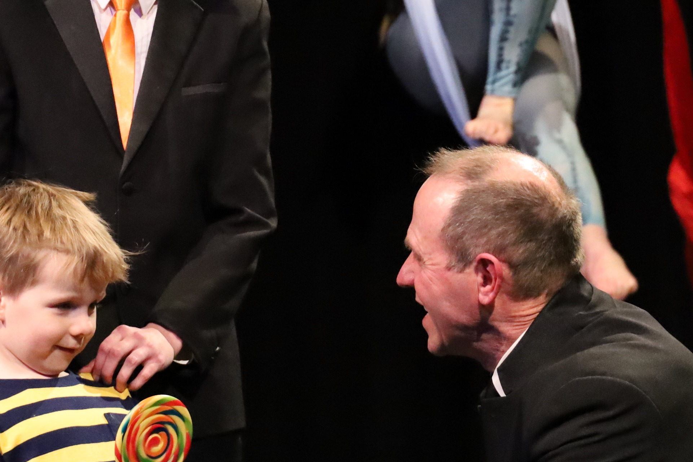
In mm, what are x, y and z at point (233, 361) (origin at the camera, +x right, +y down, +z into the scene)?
(-165, 189, 4512)

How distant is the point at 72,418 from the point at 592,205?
10.0 feet

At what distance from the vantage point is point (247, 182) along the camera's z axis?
4.53 meters

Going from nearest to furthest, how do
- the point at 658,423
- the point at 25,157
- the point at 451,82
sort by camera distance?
the point at 658,423, the point at 25,157, the point at 451,82

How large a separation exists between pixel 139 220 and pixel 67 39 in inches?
10.7

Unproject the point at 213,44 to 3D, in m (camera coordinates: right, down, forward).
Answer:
(-0.19, -0.27, 4.46)

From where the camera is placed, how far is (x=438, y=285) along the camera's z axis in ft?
13.5

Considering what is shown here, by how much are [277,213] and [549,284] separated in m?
3.74

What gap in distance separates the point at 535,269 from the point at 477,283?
77 millimetres

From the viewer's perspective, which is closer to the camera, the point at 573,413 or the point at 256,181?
the point at 573,413

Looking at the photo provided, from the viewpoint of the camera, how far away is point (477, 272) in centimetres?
409

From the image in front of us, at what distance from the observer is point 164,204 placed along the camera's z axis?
436cm

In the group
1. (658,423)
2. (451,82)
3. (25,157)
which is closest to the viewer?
(658,423)

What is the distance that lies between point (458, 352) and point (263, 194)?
43 cm

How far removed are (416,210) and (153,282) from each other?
409mm

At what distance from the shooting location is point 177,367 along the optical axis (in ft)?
14.0

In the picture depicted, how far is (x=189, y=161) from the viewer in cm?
440

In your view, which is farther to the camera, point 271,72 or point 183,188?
point 271,72

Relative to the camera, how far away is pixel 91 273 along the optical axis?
3.88 metres

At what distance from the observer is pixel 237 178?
4.53 metres

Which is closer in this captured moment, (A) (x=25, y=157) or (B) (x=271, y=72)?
(A) (x=25, y=157)

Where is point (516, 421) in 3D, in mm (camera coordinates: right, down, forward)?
(217, 243, 3980)

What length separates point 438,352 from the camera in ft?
14.2
